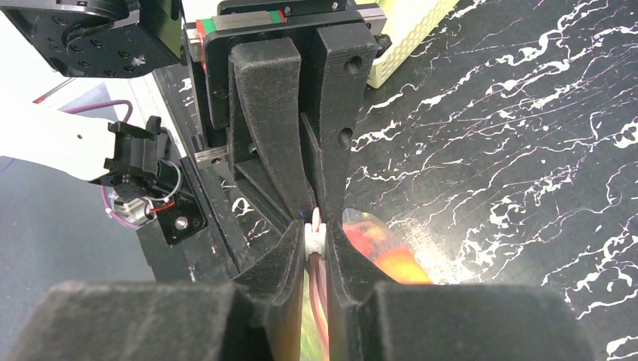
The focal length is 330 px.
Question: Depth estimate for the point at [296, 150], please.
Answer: ~13.6 cm

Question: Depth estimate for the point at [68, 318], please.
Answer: ~3.1 cm

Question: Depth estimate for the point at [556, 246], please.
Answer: ~40.5 cm

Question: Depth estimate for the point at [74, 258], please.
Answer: ~52.8 cm

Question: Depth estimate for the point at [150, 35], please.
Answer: ~17.4 cm

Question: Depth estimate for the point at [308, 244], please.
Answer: ~14.5 cm

